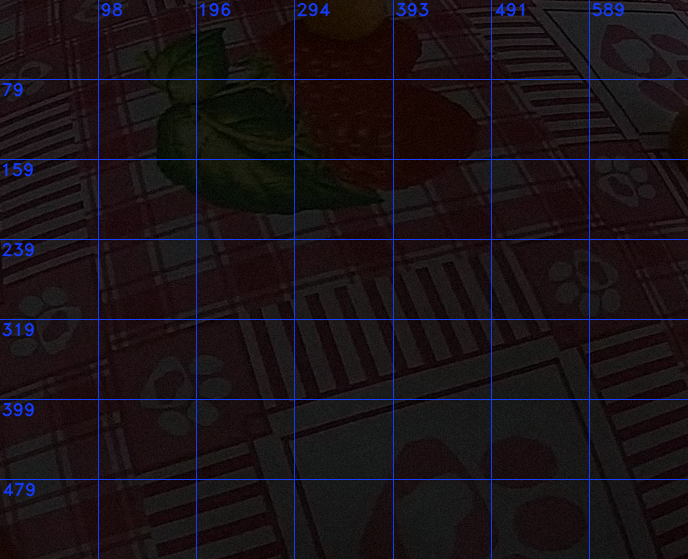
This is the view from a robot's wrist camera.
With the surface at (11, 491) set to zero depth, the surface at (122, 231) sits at 3.3 cm.
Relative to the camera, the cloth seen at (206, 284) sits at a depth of 14.3 cm.
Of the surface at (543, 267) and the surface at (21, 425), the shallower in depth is the surface at (21, 425).
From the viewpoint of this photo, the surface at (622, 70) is 19.3 cm away.
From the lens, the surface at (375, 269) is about 14.7 cm away.
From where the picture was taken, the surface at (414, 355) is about 13.7 cm away.
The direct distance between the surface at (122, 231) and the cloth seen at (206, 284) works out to 2.8 cm.
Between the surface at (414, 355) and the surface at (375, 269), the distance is 2.3 cm.
